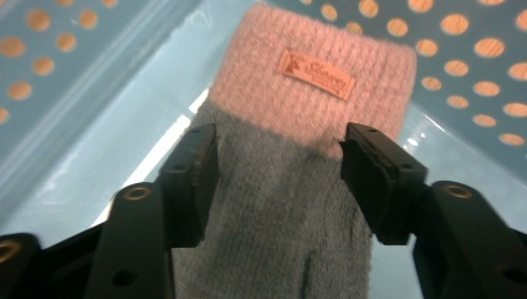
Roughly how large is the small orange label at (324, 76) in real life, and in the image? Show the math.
True size ~ 3.6 cm
Opposite edges: (281, 58), (350, 88)
Size in the image = sqrt((350 - 281)**2 + (88 - 58)**2) = 75 px
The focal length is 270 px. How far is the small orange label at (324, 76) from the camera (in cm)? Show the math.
Distance from the camera = focal length * true size / size in the image = 270 * 3.6 / 75 = 13.0 cm
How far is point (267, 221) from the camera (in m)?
0.115
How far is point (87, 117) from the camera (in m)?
0.146
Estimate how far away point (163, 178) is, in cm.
7.4
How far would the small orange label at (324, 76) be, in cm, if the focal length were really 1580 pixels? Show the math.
Distance from the camera = focal length * true size / size in the image = 1580 * 3.6 / 75 = 75.8 cm
